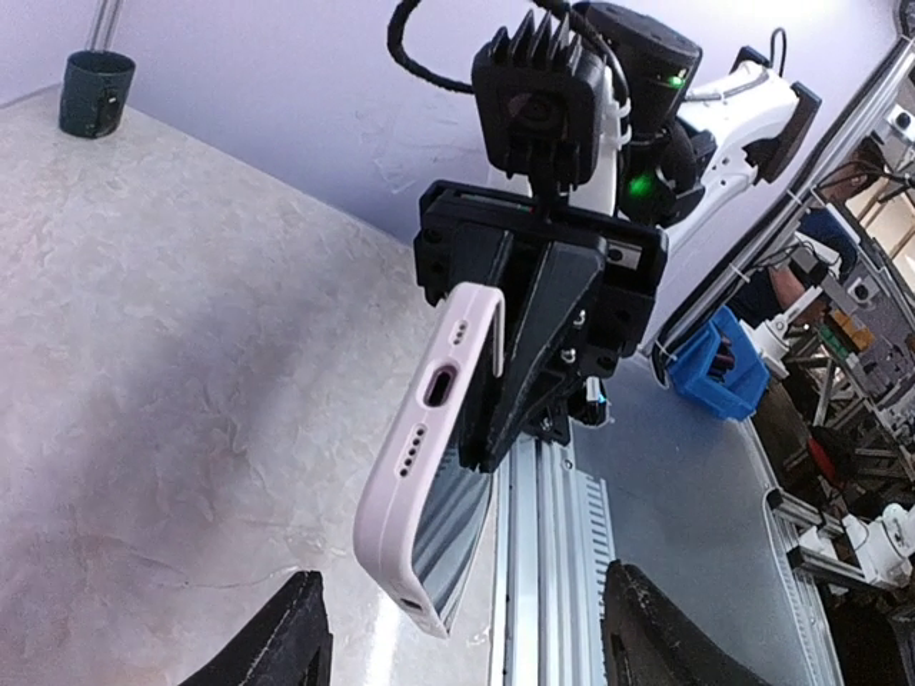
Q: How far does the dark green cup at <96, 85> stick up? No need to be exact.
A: 88 mm.
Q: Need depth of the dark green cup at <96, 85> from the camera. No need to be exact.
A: 402 mm.
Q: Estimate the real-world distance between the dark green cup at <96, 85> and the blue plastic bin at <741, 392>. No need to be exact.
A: 1022 mm.
